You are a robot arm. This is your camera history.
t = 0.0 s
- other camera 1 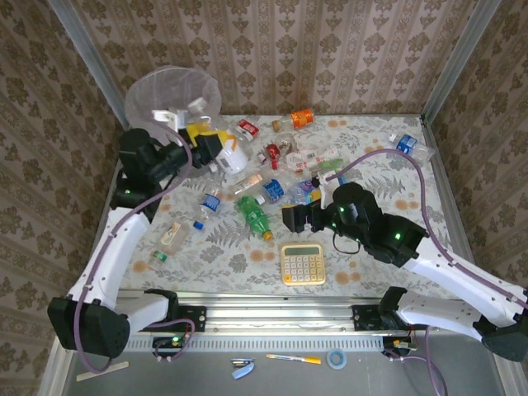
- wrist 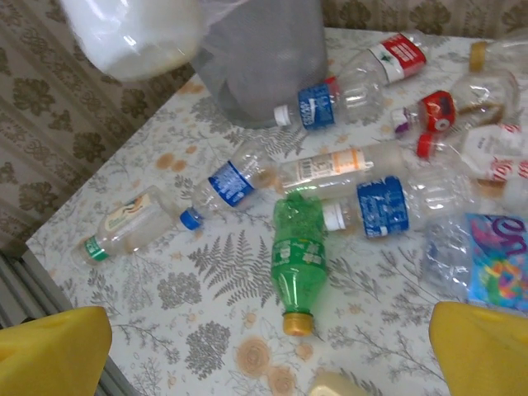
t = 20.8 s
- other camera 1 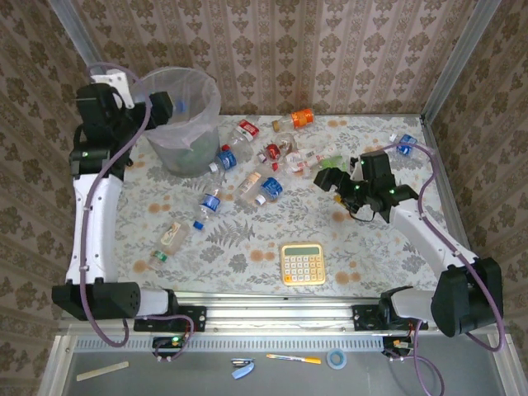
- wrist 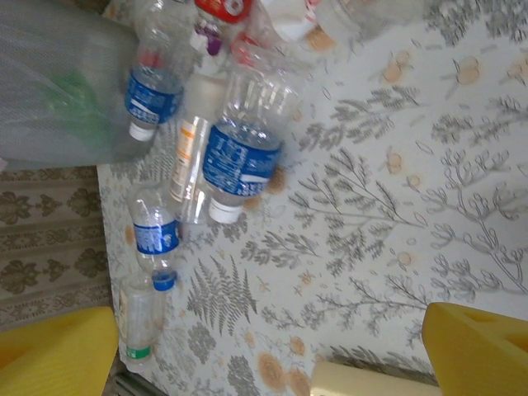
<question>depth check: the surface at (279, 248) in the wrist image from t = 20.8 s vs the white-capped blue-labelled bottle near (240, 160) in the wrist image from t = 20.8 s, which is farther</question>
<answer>the surface at (279, 248) in the wrist image from t = 20.8 s</answer>
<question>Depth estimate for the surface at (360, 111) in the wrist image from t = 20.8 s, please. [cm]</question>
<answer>24 centimeters</answer>
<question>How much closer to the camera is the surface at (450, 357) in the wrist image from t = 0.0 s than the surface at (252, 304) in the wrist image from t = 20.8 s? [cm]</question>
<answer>27 centimeters</answer>
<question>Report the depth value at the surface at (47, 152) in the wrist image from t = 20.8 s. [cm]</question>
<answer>41 centimeters</answer>
